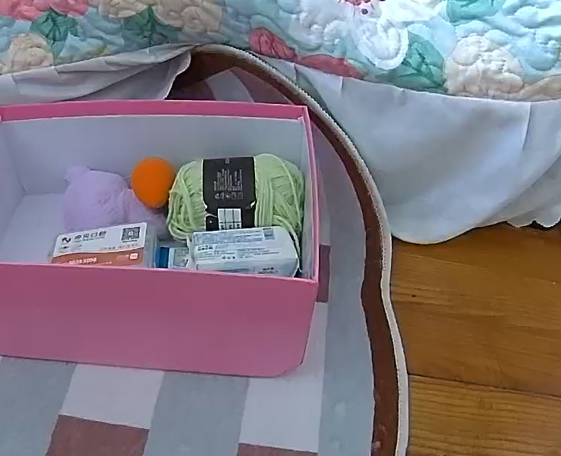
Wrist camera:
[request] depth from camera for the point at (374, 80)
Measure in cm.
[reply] The point at (374, 80) sits about 46.7 centimetres away.
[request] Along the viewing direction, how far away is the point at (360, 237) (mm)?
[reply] I'd estimate 518 millimetres.
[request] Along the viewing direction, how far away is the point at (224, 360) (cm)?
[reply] I'd estimate 39.2 centimetres.
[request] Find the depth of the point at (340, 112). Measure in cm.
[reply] The point at (340, 112) sits about 49.6 centimetres away.
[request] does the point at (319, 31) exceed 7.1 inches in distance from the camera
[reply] Yes.
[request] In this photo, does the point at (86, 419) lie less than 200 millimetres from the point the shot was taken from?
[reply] No.
